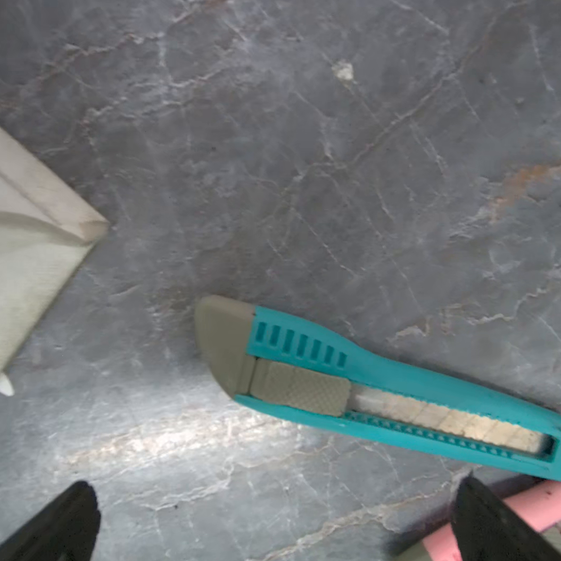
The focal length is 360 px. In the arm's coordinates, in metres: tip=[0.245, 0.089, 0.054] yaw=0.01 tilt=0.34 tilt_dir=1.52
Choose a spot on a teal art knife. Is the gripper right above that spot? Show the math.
Teal art knife: pixel (393, 399)
Going straight down, the gripper lands at: (268, 421)
Error right in the picture ≈ 0.048 m
Error up in the picture ≈ 0.010 m
Picture right, in the arm's axes = (cos(yaw), sin(yaw)) = (cos(0.01), sin(0.01)) = (1.000, 0.010)
Picture up, in the arm's axes = (-sin(yaw), cos(yaw)) = (-0.010, 1.000)
Move = error right × picture right + error up × picture up = 0.048 × (1.000, 0.010) + 0.010 × (-0.010, 1.000) = (0.048, 0.010) m
New position = tip + move = (0.245, 0.089) + (0.048, 0.010) = (0.293, 0.099) m
Length of the move = √(0.048² + 0.010²) = 0.049 m
Lined up (within 0.02 m)? 0.049 ≥ 0.02, so no
